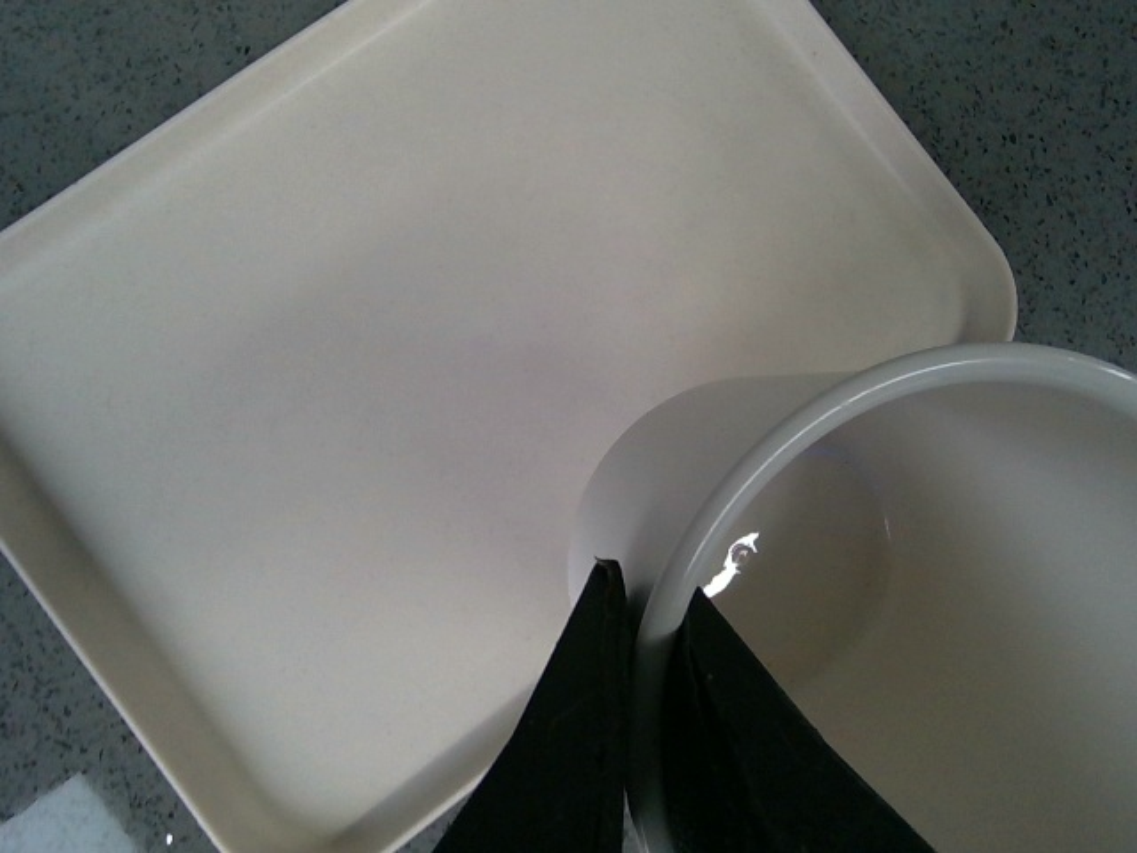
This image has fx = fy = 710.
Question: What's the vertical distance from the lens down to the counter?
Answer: 22.4 centimeters

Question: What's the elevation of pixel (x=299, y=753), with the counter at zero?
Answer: 0.0 centimeters

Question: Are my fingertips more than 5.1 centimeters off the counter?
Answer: yes

